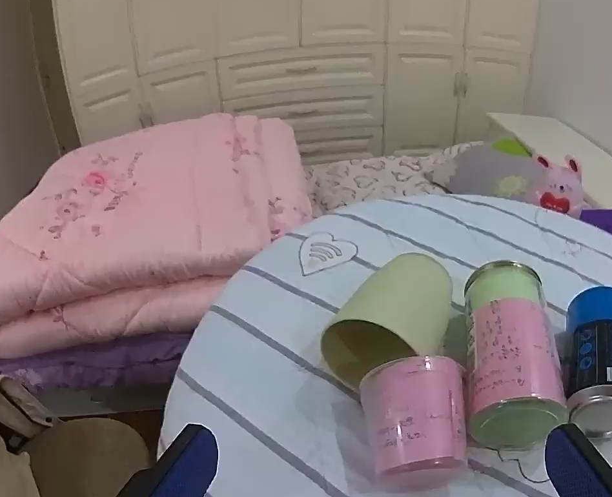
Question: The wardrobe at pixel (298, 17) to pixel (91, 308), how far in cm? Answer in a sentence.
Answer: That's roughly 151.7 centimeters.

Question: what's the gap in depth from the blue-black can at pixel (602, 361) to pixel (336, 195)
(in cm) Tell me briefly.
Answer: Approximately 120.8 centimeters.

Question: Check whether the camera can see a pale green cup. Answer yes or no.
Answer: yes

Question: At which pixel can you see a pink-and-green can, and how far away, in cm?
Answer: (505, 355), 21.9 centimeters

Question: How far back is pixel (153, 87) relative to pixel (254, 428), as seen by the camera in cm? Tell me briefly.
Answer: Roughly 150.5 centimeters farther from the camera.

